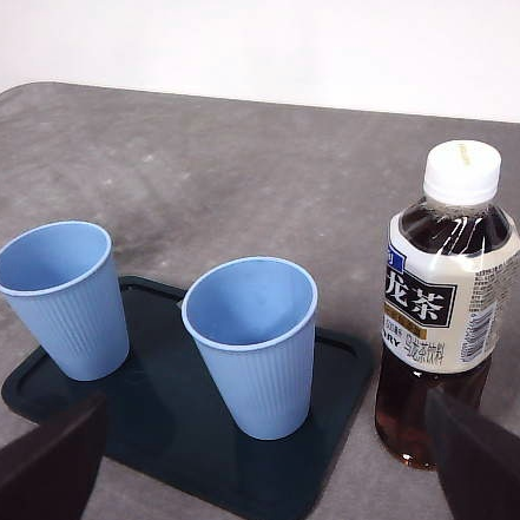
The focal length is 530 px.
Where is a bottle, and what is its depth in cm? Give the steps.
Position in the image: (454, 247)
Edge pixels: (384, 298), (505, 309)
Span in the image = √((505 − 384)² + (309 − 298)²) = 121 px
Actual span ≈ 5.7 cm
Depth = focal length × actual span ÷ span in the image = 530 × 5.7 ÷ 121 = 25.0 cm
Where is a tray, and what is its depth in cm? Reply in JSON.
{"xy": [171, 429], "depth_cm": 38.1}
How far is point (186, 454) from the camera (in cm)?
36.5
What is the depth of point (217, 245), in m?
0.544
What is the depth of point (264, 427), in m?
0.353
